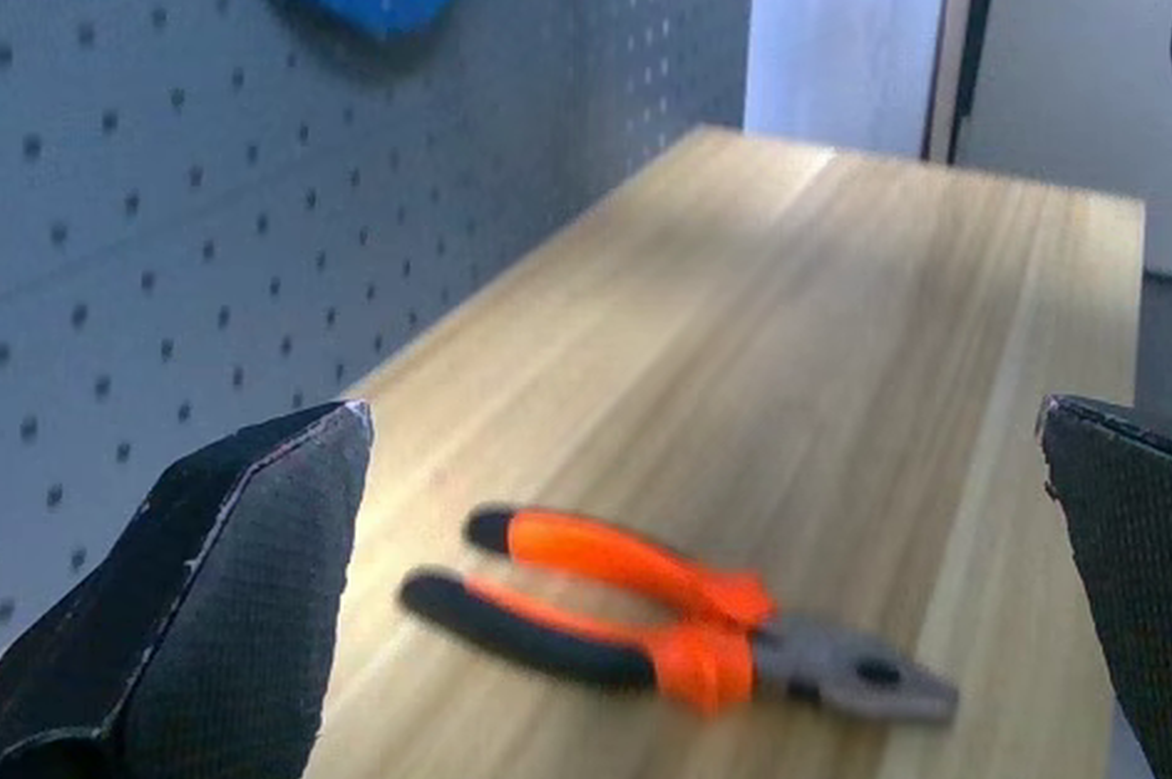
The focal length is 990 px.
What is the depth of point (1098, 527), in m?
0.09
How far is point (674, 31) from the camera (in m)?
0.63
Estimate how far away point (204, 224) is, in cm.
32.7
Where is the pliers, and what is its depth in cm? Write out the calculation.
Pixel: (731, 648)
Endpoints: (663, 693), (705, 565)
Apparent size = sqrt((705 - 663)**2 + (693 - 565)**2) = 135 px
Physical size ~ 4.0 cm
Distance from the camera = focal length * physical size / apparent size = 990 * 4.0 / 135 = 29.3 cm
